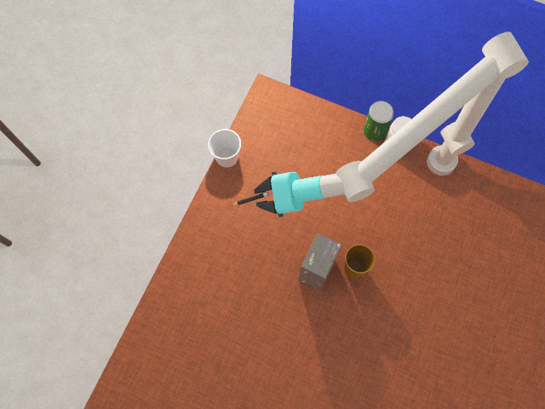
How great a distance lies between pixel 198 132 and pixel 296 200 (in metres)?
1.51

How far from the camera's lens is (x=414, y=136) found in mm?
1171

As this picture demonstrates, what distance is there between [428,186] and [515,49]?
0.58m

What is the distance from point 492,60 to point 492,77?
1.26 inches

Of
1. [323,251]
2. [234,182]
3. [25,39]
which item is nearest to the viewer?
[323,251]

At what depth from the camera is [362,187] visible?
1197 mm

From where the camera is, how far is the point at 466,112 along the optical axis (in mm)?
1339

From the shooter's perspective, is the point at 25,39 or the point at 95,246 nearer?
the point at 95,246

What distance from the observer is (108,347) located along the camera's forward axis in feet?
7.85

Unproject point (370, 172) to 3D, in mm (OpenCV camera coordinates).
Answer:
(199, -65, 1201)

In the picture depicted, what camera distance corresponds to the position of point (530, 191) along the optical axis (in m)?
1.62

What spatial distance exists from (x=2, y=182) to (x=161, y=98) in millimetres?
800

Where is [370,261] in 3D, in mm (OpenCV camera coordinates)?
(246, 141, 1474)

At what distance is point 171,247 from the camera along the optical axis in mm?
1574

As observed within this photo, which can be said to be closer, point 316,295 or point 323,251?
point 323,251

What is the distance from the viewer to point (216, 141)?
161.6cm

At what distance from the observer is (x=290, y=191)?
1275 mm
